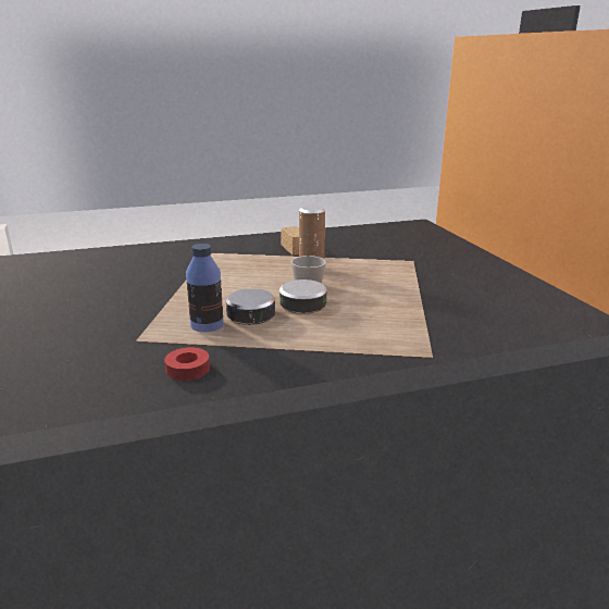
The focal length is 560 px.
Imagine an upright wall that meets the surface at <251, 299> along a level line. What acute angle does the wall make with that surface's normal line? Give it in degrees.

0

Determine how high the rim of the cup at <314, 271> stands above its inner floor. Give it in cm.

4.9

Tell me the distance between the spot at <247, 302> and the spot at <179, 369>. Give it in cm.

20.5

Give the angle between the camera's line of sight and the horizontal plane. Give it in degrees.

24

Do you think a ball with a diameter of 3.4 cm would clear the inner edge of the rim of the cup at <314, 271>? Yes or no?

Yes

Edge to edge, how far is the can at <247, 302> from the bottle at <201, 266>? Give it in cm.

1.1

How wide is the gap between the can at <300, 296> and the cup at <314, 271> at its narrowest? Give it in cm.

1.7

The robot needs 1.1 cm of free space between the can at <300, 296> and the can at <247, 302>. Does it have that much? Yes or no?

Yes

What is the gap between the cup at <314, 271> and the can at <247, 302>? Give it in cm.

9.4

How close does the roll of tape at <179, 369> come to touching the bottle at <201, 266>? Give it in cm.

8.5

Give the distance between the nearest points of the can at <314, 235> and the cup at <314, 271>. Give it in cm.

3.3

